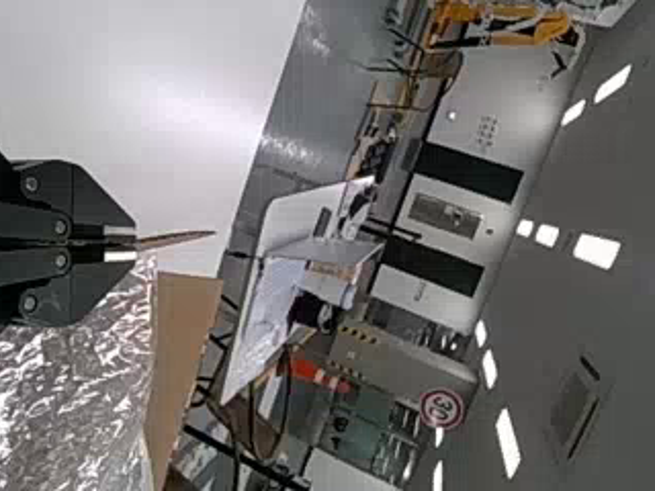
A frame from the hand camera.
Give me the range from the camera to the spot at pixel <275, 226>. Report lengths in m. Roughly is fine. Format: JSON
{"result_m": 1.10}
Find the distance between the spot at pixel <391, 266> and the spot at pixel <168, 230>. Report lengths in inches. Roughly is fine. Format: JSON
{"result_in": 393}
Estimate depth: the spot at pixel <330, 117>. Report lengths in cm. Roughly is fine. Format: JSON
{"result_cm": 343}
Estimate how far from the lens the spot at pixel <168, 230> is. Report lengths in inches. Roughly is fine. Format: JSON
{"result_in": 19}
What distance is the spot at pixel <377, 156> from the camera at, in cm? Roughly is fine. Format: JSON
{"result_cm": 527}
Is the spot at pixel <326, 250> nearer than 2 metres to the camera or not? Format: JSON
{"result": true}
